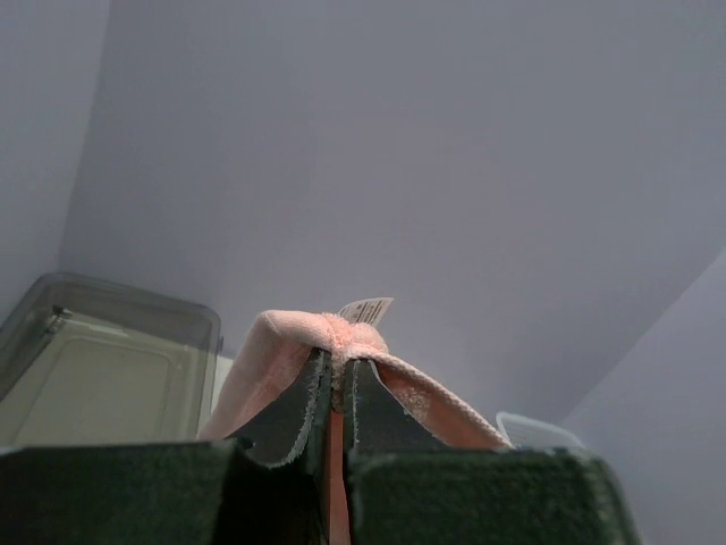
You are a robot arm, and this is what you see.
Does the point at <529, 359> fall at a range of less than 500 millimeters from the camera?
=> No.
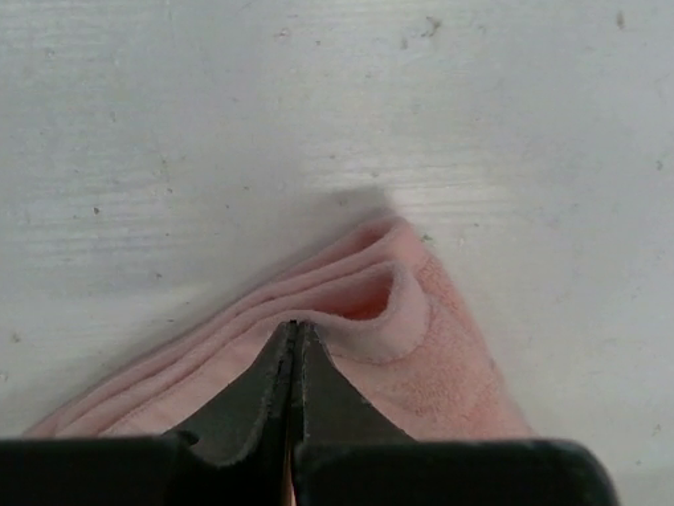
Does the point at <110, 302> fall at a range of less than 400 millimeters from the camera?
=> Yes.
